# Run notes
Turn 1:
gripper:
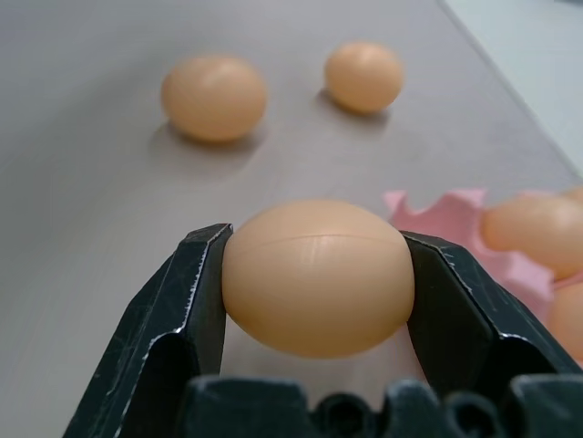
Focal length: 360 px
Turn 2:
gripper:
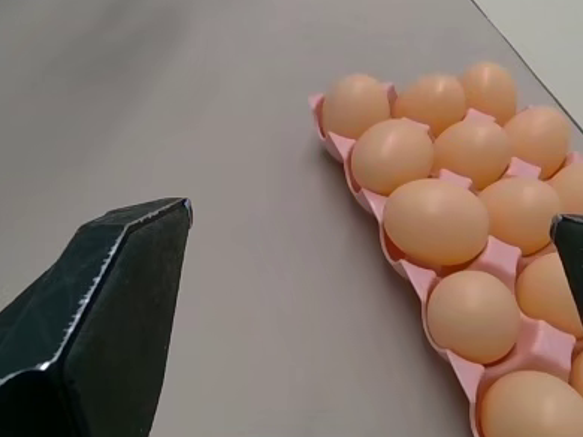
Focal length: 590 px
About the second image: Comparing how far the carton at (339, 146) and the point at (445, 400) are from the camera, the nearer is the point at (445, 400).
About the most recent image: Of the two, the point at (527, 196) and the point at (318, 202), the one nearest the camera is the point at (527, 196).
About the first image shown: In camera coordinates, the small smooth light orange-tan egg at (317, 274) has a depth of 75 mm.
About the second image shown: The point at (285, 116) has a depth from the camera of 360 mm.
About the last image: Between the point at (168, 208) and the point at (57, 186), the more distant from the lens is the point at (57, 186).
